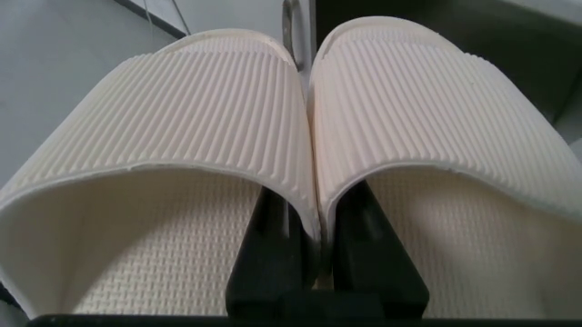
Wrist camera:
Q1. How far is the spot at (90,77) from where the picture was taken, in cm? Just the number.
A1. 147.8

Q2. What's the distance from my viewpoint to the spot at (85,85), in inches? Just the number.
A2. 57.1

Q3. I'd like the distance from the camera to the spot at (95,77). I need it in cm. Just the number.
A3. 146.9

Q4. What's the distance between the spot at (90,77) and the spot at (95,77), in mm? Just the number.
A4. 31

